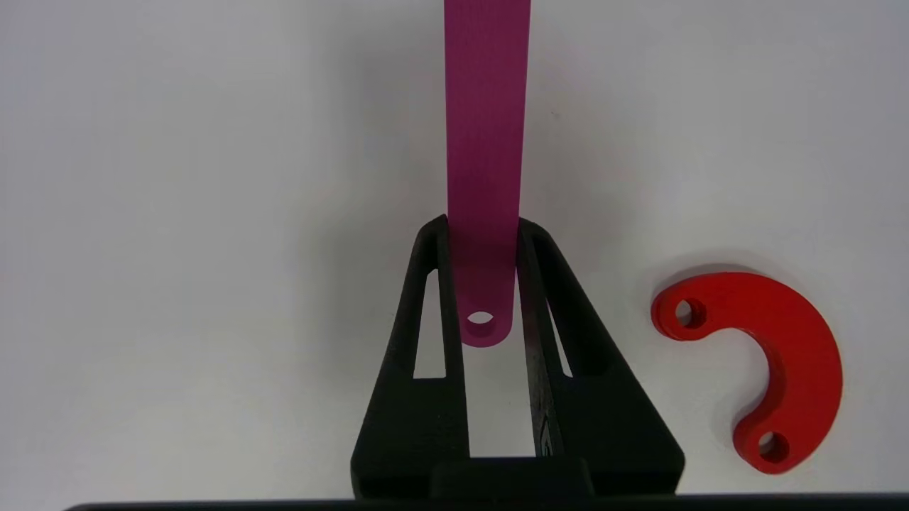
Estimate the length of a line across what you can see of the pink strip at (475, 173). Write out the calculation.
Physical size ≈ 1.8 cm
Endpoints: (447, 173), (520, 173)
Apparent size = 520 − 447 = 73 px
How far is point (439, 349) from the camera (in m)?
0.157
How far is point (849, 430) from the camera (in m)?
0.152
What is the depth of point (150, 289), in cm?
16.1
